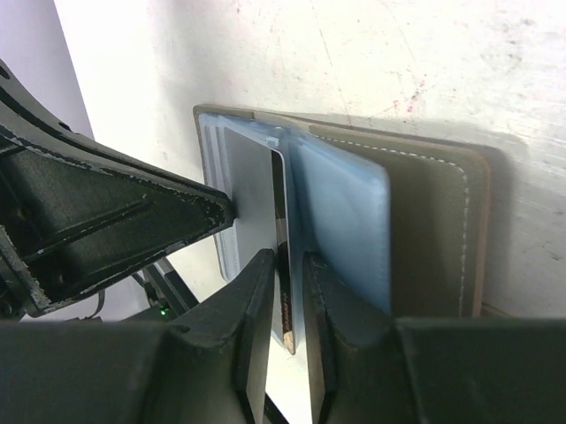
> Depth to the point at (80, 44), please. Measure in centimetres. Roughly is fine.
I'd say 40 cm.
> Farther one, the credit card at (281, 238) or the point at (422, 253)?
The credit card at (281, 238) is farther.
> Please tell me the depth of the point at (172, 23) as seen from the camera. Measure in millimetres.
I'd estimate 196 mm.
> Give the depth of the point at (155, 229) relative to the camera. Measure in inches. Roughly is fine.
Approximately 7 in.
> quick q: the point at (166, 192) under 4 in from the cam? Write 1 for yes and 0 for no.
0
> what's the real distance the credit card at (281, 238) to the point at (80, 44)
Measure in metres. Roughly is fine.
Somewhere around 0.38 m.
